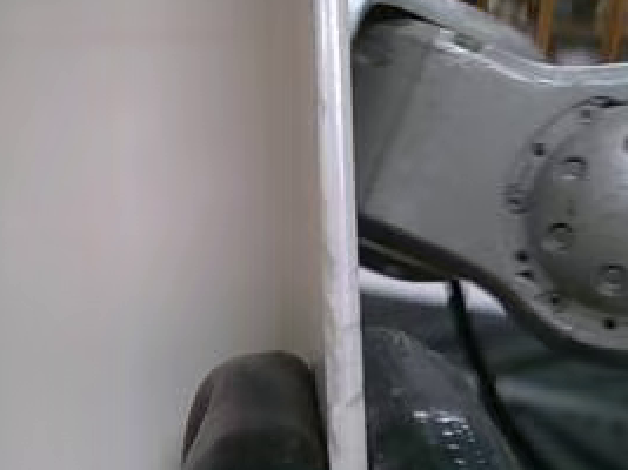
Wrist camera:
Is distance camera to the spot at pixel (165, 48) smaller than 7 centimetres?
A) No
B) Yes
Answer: A)
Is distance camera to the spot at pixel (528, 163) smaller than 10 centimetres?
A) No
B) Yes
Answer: A)
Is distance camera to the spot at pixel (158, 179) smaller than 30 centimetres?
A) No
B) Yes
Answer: B)
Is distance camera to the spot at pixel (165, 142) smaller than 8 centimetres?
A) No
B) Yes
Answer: A)
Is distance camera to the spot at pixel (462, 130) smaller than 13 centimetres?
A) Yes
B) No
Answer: B)
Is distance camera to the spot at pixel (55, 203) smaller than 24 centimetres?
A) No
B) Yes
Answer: B)
